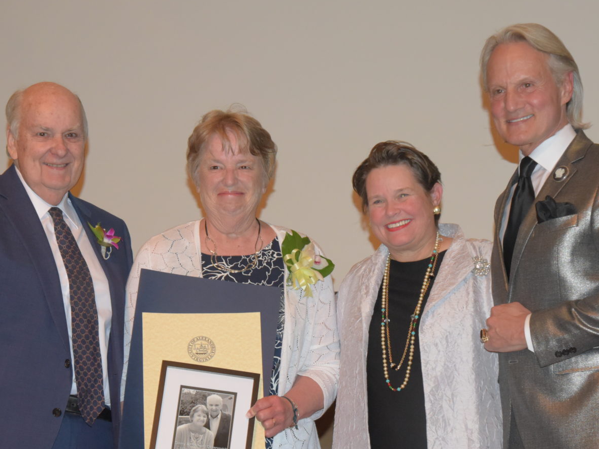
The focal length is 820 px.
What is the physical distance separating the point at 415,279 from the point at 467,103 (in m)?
1.46

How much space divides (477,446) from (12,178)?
1570mm

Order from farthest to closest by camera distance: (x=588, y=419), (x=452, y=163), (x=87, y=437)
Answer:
(x=452, y=163) → (x=87, y=437) → (x=588, y=419)

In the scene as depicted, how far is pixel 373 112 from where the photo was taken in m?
3.72

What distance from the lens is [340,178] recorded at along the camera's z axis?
3.73 meters

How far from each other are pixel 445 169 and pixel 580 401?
6.04 ft

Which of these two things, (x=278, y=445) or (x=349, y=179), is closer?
(x=278, y=445)

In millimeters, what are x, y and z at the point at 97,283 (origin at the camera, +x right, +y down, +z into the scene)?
(-623, 182, 2510)

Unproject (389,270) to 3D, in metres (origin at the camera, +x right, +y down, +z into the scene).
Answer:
(0.28, 0.15, 2.56)

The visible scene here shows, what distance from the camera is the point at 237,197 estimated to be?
8.07ft

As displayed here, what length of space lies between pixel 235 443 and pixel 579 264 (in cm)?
99

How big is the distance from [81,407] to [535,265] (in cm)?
130

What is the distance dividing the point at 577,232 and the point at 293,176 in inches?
73.3

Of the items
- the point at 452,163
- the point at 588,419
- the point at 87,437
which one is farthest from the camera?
the point at 452,163

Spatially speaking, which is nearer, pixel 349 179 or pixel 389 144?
pixel 389 144

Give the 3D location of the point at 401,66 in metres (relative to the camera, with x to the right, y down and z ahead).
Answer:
(0.45, -0.70, 3.73)

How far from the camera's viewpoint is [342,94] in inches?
147

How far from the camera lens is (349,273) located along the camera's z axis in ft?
8.71

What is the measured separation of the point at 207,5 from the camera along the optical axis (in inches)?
153

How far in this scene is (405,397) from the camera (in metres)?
2.33

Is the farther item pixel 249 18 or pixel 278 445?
pixel 249 18

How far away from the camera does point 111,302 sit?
2510 millimetres

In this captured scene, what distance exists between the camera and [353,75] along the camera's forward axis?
3744 mm
